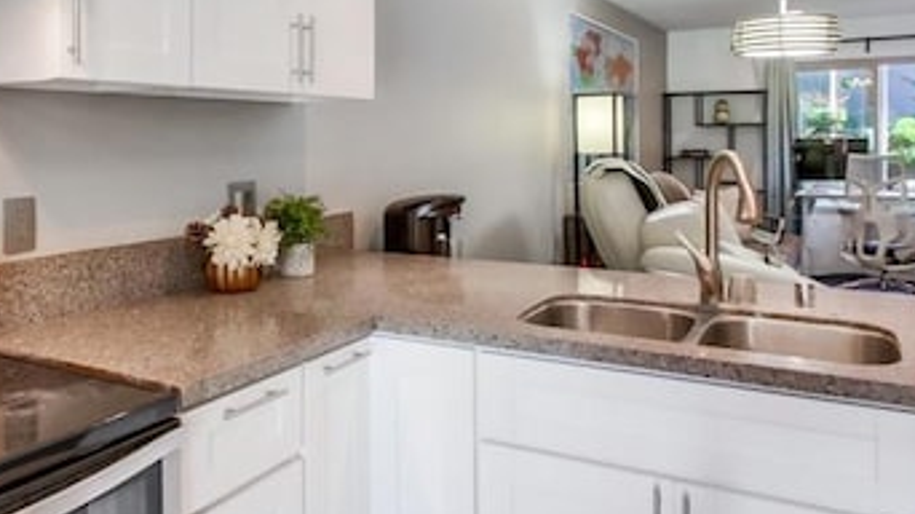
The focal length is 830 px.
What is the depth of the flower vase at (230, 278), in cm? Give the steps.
Edge pixels: (204, 275), (263, 280)
Actual span ≈ 15.6 cm
Span in pixels = √((263 - 204)² + (280 - 275)²) = 59 px
Depth = focal length × actual span / span in pixels = 830 × 15.6 / 59 = 219.5 cm
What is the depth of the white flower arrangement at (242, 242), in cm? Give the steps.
Edge pixels: (202, 242), (280, 242)
Actual span ≈ 20.7 cm
Span in pixels = 280 - 202 = 78 px
Depth = focal length × actual span / span in pixels = 830 × 20.7 / 78 = 220.3 cm
